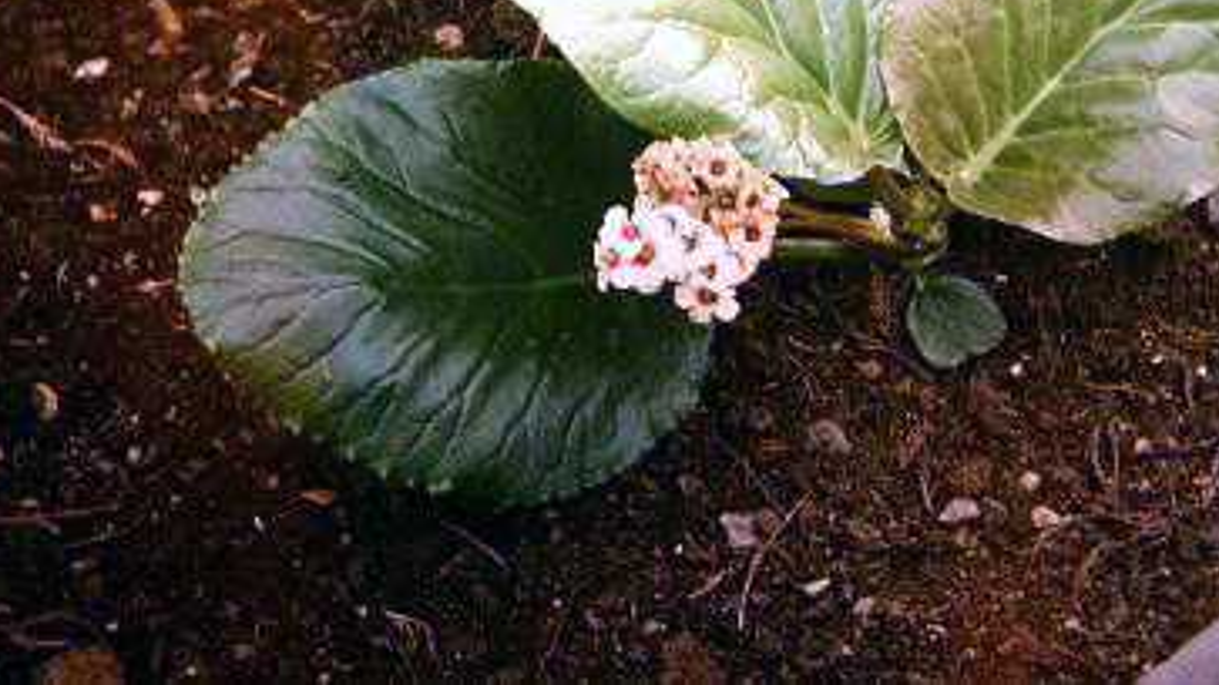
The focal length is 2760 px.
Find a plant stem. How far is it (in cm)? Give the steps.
Pixel: (841, 226)
Opposite edges: (780, 209), (908, 246)
Span in the image = sqrt((908 - 780)**2 + (246 - 209)**2) = 133 px
Real span ~ 5.4 cm
Depth = focal length * real span / span in the image = 2760 * 5.4 / 133 = 112.1 cm
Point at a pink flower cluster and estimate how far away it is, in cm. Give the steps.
Pixel: (690, 226)
Opposite edges: (602, 287), (760, 169)
Span in the image = sqrt((760 - 602)**2 + (287 - 169)**2) = 197 px
Real span ~ 7.3 cm
Depth = focal length * real span / span in the image = 2760 * 7.3 / 197 = 102.3 cm
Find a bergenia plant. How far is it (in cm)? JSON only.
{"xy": [727, 102], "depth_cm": 102.8}
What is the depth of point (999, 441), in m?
1.108
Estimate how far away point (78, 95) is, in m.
1.176
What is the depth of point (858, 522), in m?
1.078
